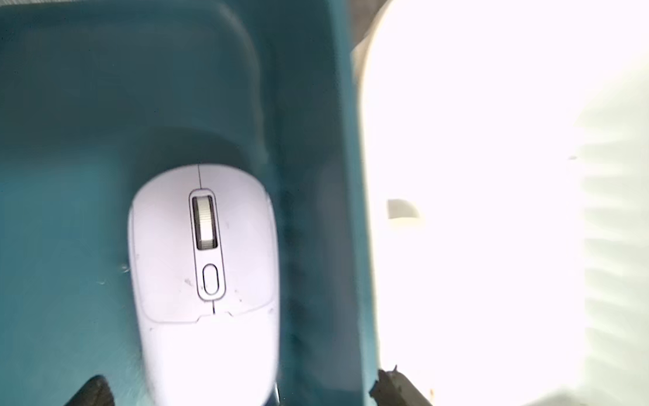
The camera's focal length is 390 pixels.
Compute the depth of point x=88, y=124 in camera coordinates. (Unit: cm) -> 14.4 centimeters
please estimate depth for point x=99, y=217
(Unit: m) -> 0.150 meters
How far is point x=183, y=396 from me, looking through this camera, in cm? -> 14.4 centimeters
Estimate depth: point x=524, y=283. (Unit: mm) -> 237 millimeters
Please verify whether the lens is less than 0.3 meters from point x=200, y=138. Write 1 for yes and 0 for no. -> 1
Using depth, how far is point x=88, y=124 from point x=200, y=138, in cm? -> 4.6 centimeters
